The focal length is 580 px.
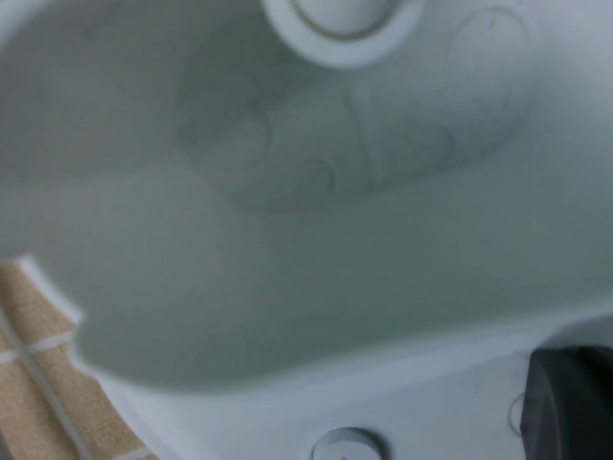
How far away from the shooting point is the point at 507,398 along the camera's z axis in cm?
12.2

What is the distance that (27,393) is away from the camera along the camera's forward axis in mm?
161

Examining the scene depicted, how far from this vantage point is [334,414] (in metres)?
0.125

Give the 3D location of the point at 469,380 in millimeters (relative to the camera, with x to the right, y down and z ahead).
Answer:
(35, 32, 121)

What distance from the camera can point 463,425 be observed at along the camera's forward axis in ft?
0.411

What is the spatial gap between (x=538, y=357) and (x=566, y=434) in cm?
2.2

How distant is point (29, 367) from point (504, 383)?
4.78 inches

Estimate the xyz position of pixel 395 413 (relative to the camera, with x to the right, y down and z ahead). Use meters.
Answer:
(0.019, 0.040, 0.125)

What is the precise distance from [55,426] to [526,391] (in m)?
0.126

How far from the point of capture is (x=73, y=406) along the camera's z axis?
163mm

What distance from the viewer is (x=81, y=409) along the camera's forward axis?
0.164m

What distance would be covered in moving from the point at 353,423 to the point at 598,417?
0.178ft

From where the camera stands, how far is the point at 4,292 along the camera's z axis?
151 mm

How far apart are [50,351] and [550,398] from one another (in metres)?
0.124

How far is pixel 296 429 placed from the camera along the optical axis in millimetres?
126

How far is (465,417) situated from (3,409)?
4.87 inches

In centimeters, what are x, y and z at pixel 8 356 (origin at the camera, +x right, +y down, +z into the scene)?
(-7.7, 3.3, 15.7)

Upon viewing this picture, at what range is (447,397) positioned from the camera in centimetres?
12.3
